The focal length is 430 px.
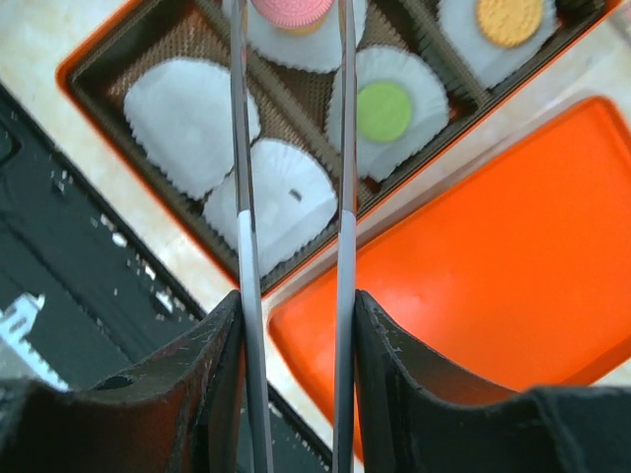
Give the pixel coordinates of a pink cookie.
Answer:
(293,7)

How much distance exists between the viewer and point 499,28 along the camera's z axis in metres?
0.311

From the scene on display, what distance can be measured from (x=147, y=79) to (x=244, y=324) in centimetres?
26.0

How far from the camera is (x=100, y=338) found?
33.9cm

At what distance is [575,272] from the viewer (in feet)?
1.165

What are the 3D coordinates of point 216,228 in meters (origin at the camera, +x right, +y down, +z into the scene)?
(-0.073, -0.006, 0.313)

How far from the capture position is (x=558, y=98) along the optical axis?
336mm

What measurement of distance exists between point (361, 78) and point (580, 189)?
201 millimetres

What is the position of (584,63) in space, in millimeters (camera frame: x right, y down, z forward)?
(211, -136, 333)

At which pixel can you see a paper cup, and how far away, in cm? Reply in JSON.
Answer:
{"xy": [295, 50], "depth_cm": 30.6}

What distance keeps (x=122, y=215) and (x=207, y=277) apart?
3.23 inches

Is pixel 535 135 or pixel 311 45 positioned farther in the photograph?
pixel 535 135

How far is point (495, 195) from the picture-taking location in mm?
343

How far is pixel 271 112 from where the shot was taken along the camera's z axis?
12.53 inches

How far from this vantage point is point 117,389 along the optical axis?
0.066m

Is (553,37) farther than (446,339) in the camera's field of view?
No

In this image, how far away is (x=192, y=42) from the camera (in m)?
0.311

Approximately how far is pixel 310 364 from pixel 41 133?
27.9 centimetres

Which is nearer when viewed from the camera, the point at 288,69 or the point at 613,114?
the point at 288,69
